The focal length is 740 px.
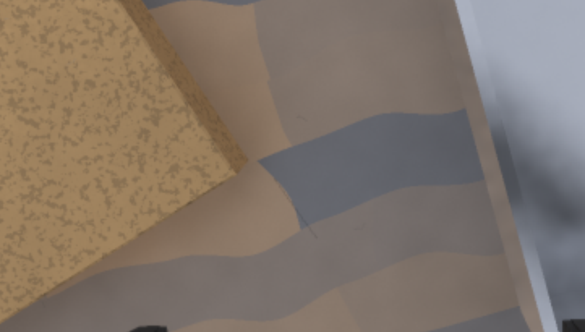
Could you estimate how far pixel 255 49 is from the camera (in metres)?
0.24

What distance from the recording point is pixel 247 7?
0.23 metres

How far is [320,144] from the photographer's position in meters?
0.24

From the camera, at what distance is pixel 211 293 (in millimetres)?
256

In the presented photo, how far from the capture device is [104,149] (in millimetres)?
225

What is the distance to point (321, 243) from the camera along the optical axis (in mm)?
248
